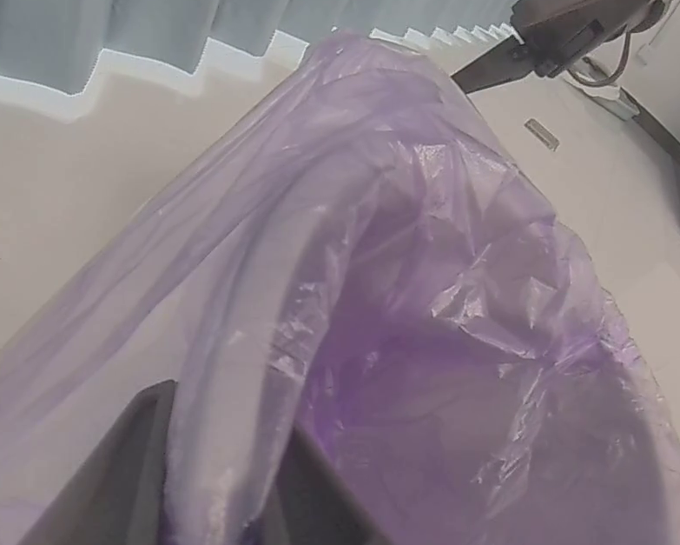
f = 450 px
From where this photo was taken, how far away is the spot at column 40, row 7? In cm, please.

Maybe 38.3 cm.

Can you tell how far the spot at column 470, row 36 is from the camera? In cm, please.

Maybe 154.9 cm.

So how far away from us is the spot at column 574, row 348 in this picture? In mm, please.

Depth: 200 mm.

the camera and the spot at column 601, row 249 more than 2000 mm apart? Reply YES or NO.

NO.

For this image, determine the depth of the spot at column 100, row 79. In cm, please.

57.1 cm, roughly.

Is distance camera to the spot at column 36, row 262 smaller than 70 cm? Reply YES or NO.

YES.

